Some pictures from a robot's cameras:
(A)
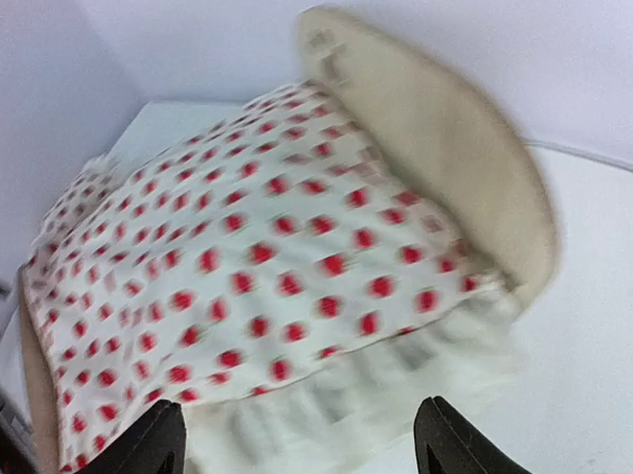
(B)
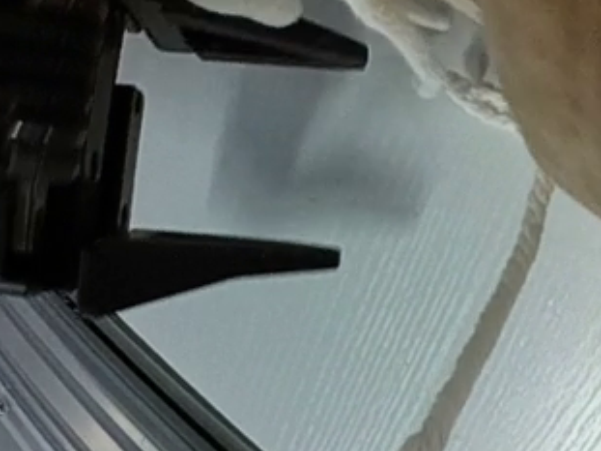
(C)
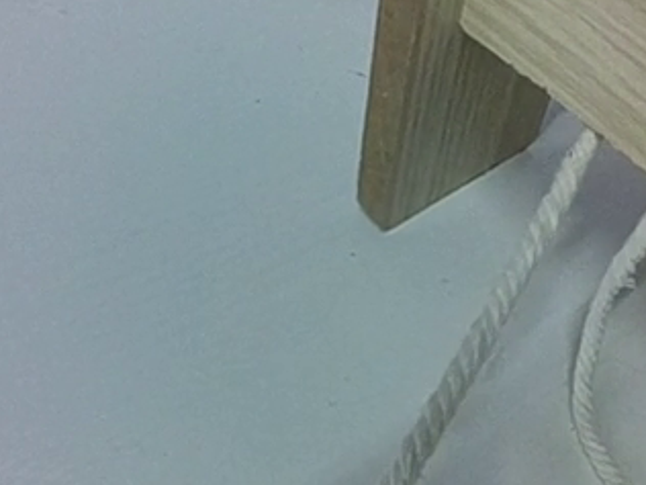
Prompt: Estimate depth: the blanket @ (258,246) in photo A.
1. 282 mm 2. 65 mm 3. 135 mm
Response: 1

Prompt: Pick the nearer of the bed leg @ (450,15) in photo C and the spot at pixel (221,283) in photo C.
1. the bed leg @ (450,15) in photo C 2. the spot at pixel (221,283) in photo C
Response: 1

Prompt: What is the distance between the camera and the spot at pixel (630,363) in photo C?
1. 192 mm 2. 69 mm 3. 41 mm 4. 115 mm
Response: 1

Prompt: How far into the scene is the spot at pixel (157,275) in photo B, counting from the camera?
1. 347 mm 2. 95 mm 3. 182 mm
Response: 3

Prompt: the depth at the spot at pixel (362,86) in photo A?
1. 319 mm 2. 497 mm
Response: 1

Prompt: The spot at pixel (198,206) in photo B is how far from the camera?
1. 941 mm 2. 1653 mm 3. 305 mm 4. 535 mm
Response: 3

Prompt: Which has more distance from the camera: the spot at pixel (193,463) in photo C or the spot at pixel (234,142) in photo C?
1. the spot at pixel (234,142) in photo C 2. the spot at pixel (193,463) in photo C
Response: 1

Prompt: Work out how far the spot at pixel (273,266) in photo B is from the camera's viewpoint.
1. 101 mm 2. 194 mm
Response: 2

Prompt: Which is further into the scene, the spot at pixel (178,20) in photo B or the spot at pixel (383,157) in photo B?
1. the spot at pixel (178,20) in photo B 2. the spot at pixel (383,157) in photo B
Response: 2

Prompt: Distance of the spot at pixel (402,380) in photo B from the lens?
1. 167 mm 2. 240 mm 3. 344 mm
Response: 2

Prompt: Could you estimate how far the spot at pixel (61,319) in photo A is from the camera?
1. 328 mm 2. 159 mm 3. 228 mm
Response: 1

